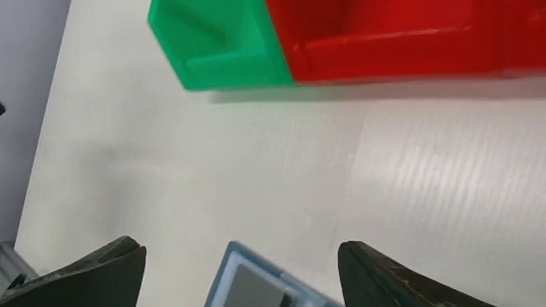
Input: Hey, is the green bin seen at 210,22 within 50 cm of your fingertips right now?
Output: yes
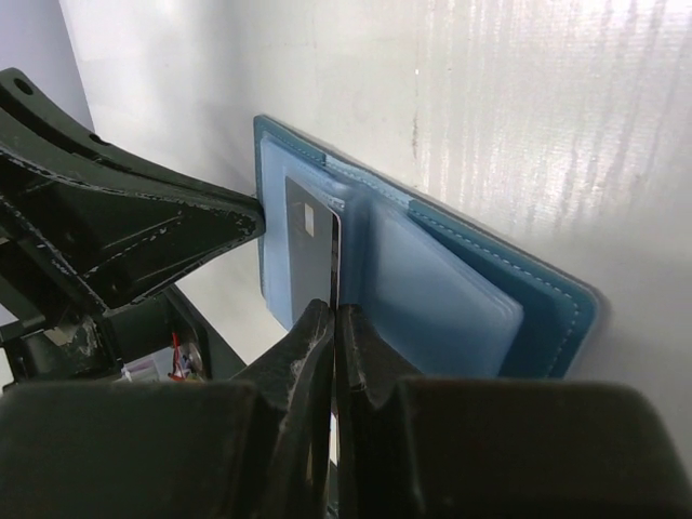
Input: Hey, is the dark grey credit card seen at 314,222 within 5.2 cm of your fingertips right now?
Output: yes
